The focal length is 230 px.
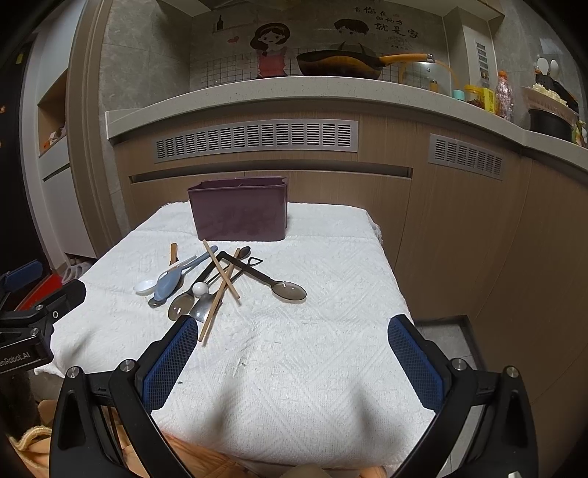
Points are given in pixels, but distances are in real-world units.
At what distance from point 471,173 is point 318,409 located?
667 mm

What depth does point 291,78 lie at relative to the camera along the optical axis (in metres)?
0.410

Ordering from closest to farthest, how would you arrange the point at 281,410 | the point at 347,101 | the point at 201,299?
1. the point at 281,410
2. the point at 201,299
3. the point at 347,101

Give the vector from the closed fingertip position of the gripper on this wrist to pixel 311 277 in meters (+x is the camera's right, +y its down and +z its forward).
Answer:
(0.027, 0.004, 0.198)

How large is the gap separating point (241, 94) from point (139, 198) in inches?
19.75

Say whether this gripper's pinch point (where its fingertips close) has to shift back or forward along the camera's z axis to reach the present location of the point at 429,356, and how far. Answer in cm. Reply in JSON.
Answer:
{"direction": "back", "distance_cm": 6.1}

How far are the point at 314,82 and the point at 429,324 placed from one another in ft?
3.149

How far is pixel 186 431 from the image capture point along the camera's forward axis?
134 mm

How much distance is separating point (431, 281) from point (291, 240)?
535 millimetres

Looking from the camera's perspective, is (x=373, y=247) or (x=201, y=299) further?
(x=373, y=247)

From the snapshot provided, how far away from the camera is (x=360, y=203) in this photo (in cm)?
56.5

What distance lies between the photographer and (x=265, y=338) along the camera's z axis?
23.5 centimetres

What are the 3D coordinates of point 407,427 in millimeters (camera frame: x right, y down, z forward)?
(101, 157, 133)

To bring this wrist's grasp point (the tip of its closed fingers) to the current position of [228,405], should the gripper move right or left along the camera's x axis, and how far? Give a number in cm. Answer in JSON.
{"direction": "left", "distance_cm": 6.0}

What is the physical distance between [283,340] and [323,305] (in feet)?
0.241

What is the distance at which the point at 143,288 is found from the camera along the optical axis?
0.968 ft

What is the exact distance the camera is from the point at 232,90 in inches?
17.17

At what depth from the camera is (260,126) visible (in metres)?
0.501

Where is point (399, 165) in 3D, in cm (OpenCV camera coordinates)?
(27.1, -21.2, 50.0)

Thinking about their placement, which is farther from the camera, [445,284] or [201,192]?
[445,284]

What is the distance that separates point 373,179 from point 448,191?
0.229 metres

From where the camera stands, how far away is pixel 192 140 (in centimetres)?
53.3

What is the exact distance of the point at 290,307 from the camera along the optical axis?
0.276 meters

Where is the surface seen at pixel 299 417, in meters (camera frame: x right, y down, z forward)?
(0.006, 0.145, 0.156)

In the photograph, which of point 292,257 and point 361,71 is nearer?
point 292,257

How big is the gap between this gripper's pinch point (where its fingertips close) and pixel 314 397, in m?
0.109

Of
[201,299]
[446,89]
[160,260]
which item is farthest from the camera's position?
[446,89]
